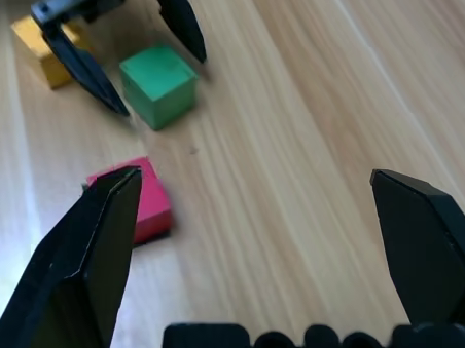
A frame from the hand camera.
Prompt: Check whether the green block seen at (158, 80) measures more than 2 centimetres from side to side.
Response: yes

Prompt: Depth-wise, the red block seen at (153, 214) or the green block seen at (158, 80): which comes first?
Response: the red block

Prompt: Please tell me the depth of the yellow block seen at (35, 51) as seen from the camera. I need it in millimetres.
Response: 295 millimetres

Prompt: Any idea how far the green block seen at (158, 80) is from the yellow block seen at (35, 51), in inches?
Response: 4 inches

